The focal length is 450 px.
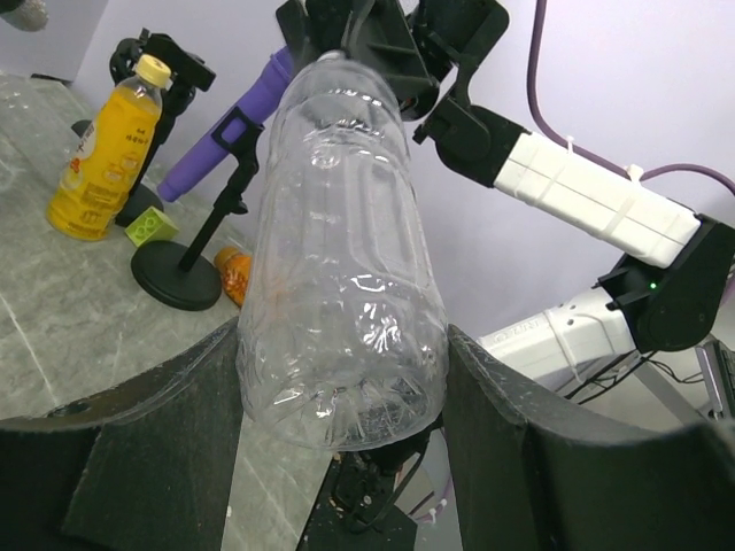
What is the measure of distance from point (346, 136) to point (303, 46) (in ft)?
0.478

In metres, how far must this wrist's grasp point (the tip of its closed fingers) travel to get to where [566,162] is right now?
0.315

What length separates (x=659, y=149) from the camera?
62.4 centimetres

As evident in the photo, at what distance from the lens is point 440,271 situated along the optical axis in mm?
766

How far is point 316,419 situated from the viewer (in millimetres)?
116

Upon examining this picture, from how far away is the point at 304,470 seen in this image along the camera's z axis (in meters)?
0.480

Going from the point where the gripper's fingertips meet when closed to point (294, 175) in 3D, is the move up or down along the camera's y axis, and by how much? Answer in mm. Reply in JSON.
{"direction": "up", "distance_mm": 54}

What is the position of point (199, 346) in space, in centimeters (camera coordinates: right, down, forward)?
(-4.4, 1.8, 11.8)

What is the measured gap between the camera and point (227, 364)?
11.9 centimetres

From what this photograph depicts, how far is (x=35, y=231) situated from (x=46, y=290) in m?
0.090

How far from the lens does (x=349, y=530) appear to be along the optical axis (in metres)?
0.455

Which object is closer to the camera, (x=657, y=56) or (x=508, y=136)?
(x=508, y=136)

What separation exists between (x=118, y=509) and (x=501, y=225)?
709 mm

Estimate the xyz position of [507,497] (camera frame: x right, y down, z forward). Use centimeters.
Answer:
(2.4, 3.8, 7.7)

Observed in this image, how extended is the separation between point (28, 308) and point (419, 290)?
0.435 metres

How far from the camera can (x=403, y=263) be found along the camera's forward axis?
5.13 inches

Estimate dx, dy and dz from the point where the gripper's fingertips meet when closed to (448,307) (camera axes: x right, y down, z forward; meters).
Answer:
(0.150, 0.032, 0.636)

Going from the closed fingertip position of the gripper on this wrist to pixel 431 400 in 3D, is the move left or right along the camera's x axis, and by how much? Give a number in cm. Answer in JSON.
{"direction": "right", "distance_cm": 2.3}

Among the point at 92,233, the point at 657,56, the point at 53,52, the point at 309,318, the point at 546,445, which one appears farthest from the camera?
the point at 53,52

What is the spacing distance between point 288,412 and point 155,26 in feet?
2.720

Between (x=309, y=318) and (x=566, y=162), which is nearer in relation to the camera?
(x=309, y=318)

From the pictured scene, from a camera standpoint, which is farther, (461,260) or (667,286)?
(461,260)

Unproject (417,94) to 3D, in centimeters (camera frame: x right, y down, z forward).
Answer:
(3.3, -11.6, 28.3)

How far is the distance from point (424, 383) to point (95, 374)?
39.3cm

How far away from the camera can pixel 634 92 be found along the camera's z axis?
60.9 cm

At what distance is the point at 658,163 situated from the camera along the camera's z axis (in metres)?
0.629

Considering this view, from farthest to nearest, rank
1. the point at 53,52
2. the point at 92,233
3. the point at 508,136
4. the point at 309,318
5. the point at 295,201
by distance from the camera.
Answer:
1. the point at 53,52
2. the point at 92,233
3. the point at 508,136
4. the point at 295,201
5. the point at 309,318
